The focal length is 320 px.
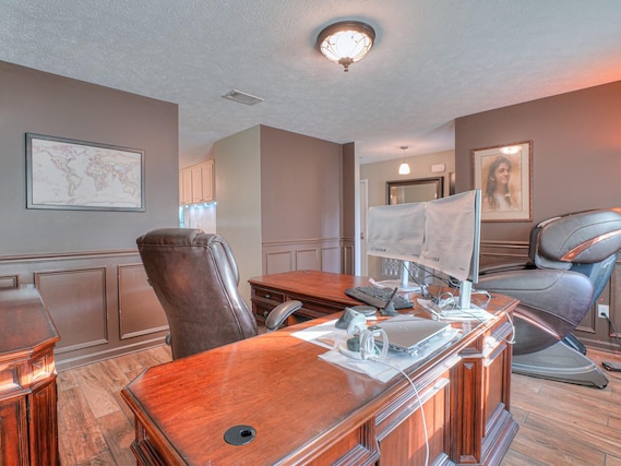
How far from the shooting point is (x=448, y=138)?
465 centimetres

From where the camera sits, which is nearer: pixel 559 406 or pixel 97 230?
pixel 559 406

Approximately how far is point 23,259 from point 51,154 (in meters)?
0.88

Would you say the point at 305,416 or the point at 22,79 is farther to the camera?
the point at 22,79

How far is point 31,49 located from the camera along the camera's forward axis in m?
2.21

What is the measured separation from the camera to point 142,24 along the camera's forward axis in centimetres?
196

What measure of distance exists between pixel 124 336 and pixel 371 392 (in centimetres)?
295

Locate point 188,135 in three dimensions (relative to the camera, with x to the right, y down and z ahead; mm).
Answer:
(-1720, -1364, 4390)

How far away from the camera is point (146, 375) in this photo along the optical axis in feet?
2.84

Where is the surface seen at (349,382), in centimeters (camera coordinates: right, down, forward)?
(10, 39, 83)

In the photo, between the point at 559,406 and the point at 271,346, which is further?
the point at 559,406

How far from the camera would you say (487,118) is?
11.9 feet

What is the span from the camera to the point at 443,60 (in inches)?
97.1

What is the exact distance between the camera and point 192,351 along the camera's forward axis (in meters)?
1.46

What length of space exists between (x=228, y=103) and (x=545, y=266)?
10.3ft

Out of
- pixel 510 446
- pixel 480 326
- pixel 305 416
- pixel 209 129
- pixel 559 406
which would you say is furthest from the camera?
pixel 209 129

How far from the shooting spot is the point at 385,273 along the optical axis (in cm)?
619

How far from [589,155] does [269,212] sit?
340 cm

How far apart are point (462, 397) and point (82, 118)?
3426 millimetres

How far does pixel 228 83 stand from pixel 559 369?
3.58m

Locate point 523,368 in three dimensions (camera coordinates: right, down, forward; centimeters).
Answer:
(171, 109, 258)

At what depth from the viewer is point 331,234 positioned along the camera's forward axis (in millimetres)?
4962

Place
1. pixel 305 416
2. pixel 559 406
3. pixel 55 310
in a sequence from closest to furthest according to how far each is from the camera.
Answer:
1. pixel 305 416
2. pixel 559 406
3. pixel 55 310
